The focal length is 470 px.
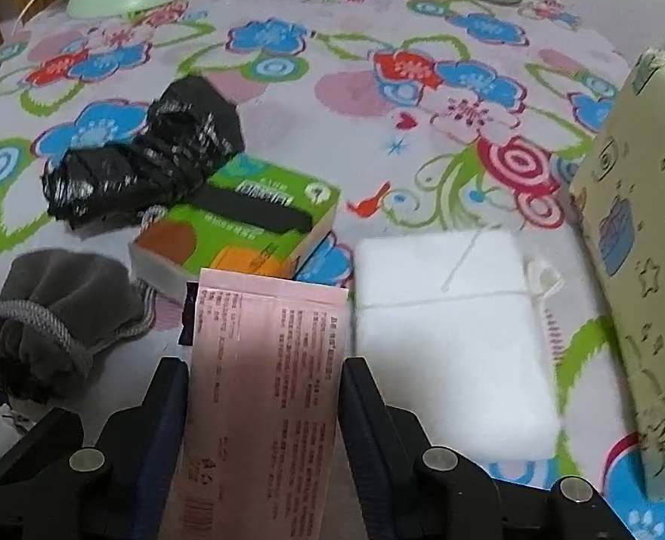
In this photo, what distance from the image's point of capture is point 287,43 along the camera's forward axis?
0.352 meters

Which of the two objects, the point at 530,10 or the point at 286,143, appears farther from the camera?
the point at 530,10

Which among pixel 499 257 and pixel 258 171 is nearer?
pixel 499 257

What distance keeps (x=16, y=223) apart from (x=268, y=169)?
14.3 centimetres

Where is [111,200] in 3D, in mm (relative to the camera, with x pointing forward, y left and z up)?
(190, 98, 31)

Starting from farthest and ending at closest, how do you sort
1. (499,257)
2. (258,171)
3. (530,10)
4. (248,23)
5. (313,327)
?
(530,10) > (248,23) > (258,171) > (499,257) > (313,327)

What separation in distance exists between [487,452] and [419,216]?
12.1cm

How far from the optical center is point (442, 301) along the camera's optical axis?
0.162 meters

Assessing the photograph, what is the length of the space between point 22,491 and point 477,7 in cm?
57.2

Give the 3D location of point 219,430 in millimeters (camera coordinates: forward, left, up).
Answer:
(110, 27, -41)

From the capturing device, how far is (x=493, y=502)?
0.229 feet

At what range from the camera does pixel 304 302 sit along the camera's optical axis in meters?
0.120

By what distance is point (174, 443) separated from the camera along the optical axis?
9.8cm

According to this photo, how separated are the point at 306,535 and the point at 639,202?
17.4cm

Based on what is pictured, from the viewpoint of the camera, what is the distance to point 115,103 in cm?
28.9

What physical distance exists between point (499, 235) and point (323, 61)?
22.2cm

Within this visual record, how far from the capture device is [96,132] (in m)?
0.263

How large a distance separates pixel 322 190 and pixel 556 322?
0.117m

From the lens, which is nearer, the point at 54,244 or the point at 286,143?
the point at 54,244

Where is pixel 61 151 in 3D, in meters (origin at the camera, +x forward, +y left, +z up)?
(0.250, 0.168, 0.075)

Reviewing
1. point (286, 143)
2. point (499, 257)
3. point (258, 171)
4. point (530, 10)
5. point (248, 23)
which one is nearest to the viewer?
point (499, 257)

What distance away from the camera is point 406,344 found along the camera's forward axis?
0.153 meters

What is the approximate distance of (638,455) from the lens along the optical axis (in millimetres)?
147
